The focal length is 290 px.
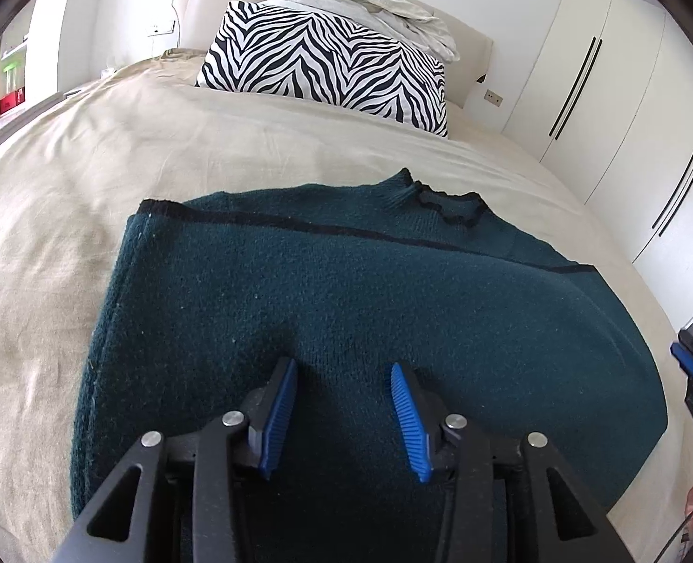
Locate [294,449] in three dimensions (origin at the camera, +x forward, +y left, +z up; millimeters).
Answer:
(85, 18, -58)

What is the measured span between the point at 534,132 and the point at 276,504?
7.476 feet

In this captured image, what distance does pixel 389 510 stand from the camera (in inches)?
3.03

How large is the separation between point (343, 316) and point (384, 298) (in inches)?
0.91

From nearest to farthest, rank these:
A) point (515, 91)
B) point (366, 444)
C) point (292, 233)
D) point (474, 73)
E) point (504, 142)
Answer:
point (366, 444), point (292, 233), point (504, 142), point (474, 73), point (515, 91)

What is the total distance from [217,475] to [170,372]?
2.08 inches

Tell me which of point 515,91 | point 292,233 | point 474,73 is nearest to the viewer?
point 292,233

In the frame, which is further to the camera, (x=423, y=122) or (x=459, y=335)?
(x=423, y=122)

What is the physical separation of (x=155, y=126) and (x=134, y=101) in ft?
0.586

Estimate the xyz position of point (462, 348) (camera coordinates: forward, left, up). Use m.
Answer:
(0.128, -0.057, -0.032)

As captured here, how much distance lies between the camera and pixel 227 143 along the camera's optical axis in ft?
0.768

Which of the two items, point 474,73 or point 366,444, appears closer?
point 366,444

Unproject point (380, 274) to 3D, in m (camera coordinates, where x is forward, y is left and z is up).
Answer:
(0.143, -0.017, 0.004)

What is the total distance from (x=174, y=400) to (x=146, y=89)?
0.586 meters

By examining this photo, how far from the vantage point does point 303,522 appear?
69 millimetres

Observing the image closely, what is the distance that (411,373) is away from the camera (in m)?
0.104

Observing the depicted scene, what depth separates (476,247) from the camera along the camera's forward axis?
0.223m

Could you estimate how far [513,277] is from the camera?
0.177 metres

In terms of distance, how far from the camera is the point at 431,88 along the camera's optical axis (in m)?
0.542

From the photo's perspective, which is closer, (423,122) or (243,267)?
(243,267)

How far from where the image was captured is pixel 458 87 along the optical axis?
1387mm

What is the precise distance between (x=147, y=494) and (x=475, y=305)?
16.4 cm

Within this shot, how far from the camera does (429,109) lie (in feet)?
1.772
